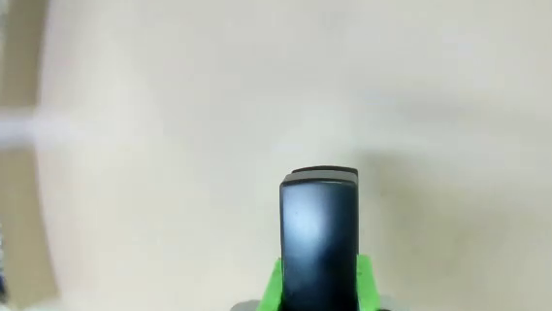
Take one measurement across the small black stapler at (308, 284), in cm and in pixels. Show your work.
Actual size: about 2.7 cm
Edge pixels: (282, 284), (356, 284)
Size in pixels = 356 - 282 = 74 px
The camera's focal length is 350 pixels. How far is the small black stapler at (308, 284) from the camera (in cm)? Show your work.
Depth = focal length * actual size / size in pixels = 350 * 2.7 / 74 = 12.8 cm
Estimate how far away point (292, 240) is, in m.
0.12
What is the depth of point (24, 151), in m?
0.38
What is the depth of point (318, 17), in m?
0.25
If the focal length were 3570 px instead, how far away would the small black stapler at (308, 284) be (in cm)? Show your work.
Depth = focal length * actual size / size in pixels = 3570 * 2.7 / 74 = 130.3 cm
